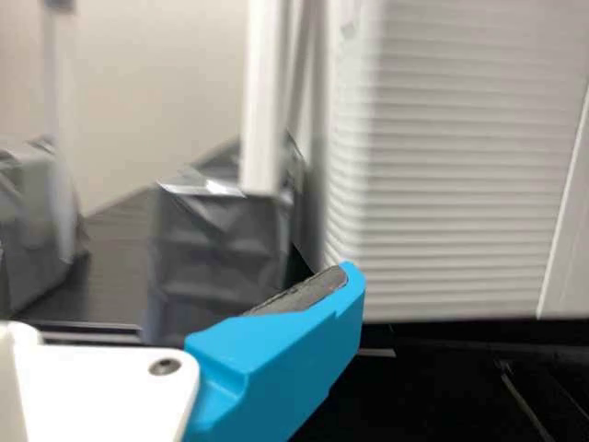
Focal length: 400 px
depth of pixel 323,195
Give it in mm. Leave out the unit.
268
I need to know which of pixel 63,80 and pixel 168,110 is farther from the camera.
pixel 168,110
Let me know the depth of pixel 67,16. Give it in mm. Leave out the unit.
241
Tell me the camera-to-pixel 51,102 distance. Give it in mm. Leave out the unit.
240
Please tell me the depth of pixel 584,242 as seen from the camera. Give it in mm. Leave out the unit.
231
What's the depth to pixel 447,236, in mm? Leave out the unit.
228
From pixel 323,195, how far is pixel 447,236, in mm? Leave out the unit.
82
